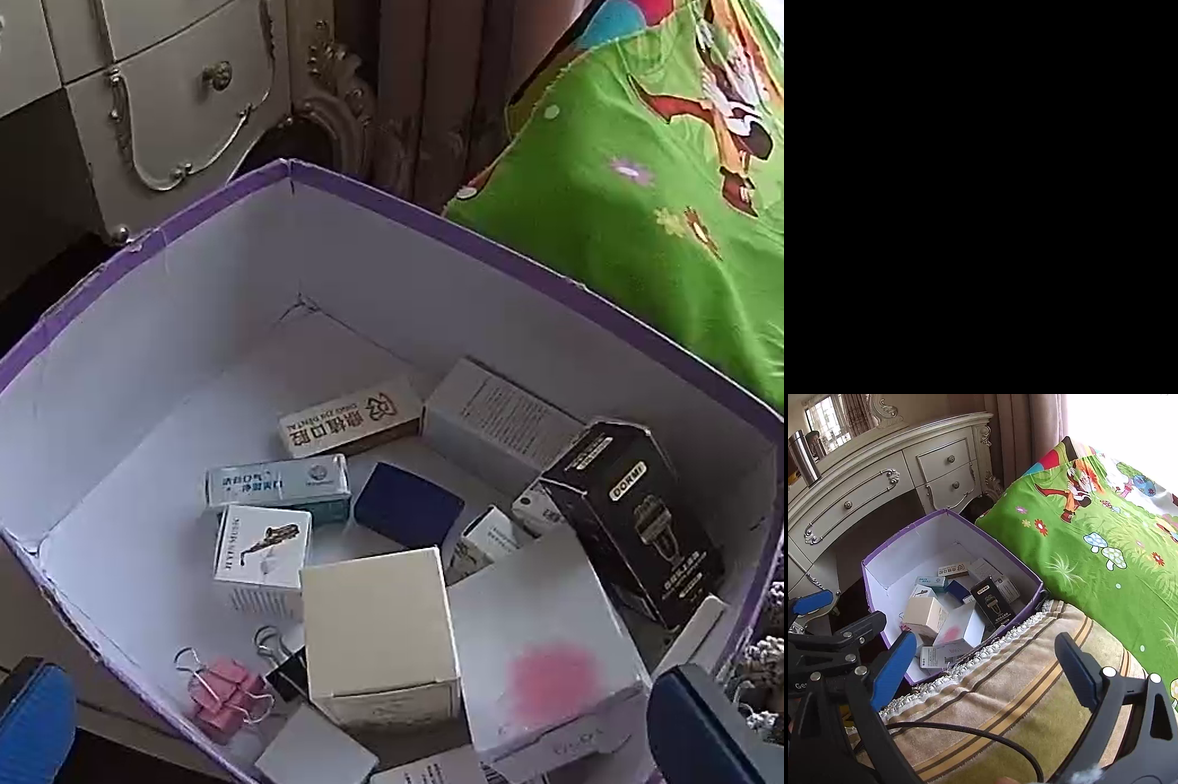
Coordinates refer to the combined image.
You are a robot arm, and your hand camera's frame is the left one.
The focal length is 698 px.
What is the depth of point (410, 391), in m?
0.391
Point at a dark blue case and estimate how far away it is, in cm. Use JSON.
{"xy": [408, 504], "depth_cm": 34.7}
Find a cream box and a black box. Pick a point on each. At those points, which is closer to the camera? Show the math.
Cream box: at (378, 637), depth ≈ 23.3 cm
Black box: at (637, 519), depth ≈ 26.0 cm
Comparison: 23.3 < 26.0
Closer to the camera: cream box
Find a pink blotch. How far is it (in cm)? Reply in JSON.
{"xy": [547, 671], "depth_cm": 24.1}
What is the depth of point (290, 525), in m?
0.318
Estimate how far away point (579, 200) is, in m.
0.315
